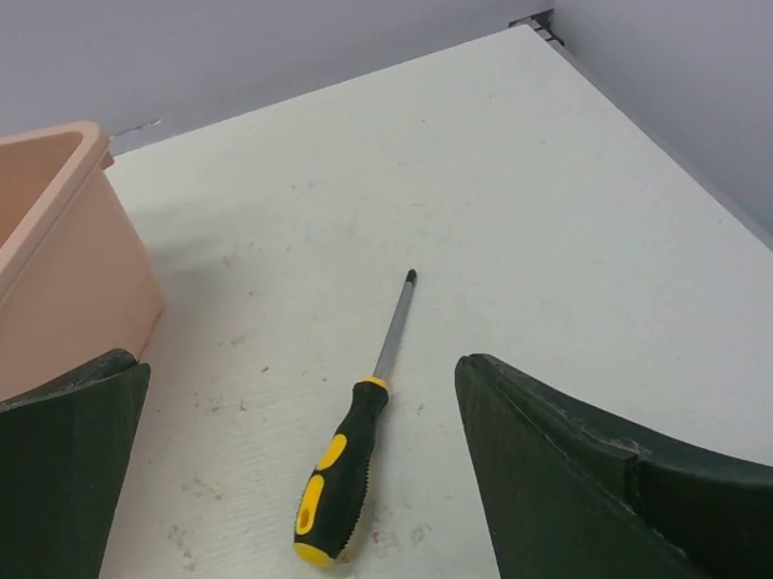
### Do we move right or left to line up with the screwdriver at column 342, row 466?
right

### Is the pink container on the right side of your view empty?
The pink container is actually on the left side of my view, and I can't see all the way inside it.

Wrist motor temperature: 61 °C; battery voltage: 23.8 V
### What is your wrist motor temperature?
61 °C

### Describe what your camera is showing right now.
A screwdriver lies on a marked white surface between two dark gripper fingers, with part of a pink container beside it and pale grey walls or panels behind.

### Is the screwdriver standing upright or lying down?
It is lying down on the white surface.

